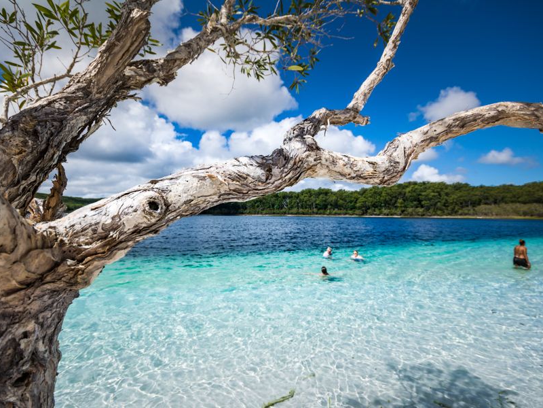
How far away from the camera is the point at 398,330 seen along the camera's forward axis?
25.8 feet

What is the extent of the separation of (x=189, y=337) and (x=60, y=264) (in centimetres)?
772

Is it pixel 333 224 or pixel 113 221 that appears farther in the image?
pixel 333 224

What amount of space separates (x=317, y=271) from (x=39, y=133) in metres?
15.7

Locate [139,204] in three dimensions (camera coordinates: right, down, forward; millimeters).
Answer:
(-694, 3, 1447)

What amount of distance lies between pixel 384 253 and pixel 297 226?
1630 inches

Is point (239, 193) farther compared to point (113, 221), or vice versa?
point (239, 193)

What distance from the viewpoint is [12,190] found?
5.55 ft

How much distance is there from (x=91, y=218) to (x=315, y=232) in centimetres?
4598

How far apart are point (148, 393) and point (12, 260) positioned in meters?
5.92

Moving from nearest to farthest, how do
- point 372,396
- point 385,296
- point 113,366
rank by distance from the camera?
point 372,396 → point 113,366 → point 385,296

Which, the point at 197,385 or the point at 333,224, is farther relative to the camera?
the point at 333,224

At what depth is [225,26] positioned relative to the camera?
2691 millimetres

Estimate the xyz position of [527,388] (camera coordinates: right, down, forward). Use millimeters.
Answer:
(5137, 3695, 5212)

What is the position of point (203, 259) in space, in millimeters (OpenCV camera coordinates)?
(-5359, 4402, 21523)

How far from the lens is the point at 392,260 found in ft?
66.3

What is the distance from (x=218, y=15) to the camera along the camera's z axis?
2.82 metres

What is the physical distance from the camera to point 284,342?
24.5ft

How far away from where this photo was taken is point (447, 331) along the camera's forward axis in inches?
304

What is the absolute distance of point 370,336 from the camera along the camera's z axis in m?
7.64

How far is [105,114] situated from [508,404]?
7713mm

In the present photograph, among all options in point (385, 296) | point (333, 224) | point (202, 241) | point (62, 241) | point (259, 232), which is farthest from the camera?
point (333, 224)

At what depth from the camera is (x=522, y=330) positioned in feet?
24.9
